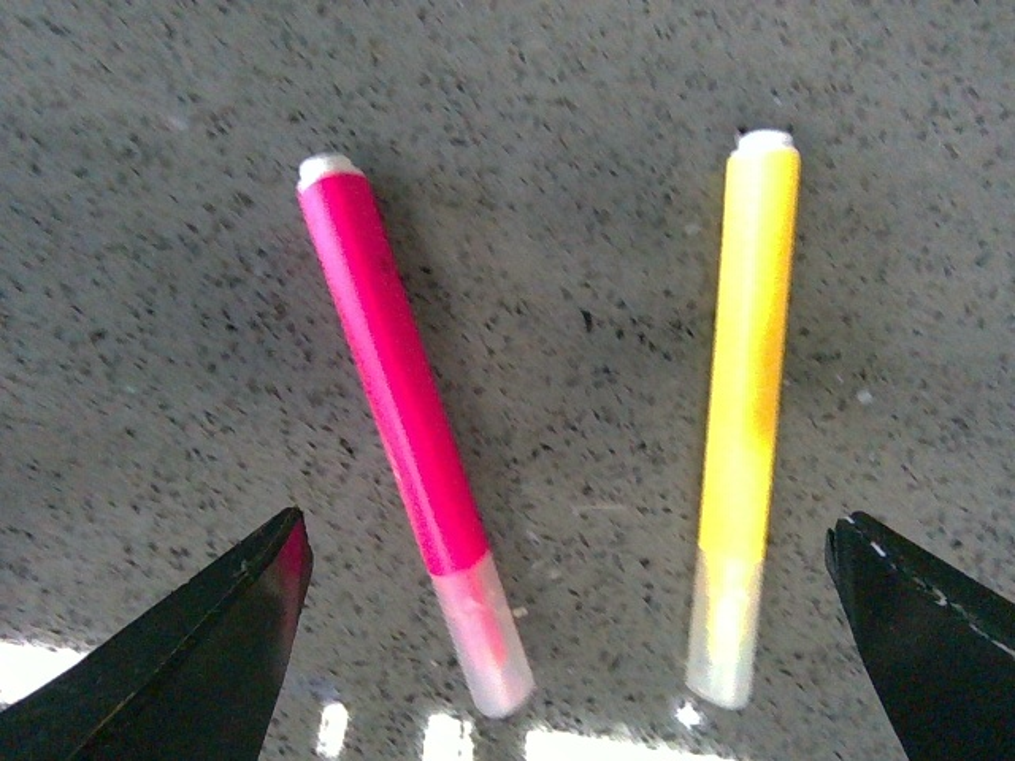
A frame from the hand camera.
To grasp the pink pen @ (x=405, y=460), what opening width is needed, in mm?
Close to 15 millimeters.

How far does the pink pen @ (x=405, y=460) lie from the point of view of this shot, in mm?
Looks like 141 millimeters.

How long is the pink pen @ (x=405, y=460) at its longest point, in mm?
That's around 136 millimeters.

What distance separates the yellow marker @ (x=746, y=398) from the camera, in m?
The depth is 0.135 meters.

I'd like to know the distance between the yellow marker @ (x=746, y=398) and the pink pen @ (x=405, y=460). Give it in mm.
Somewhere around 76 millimeters.

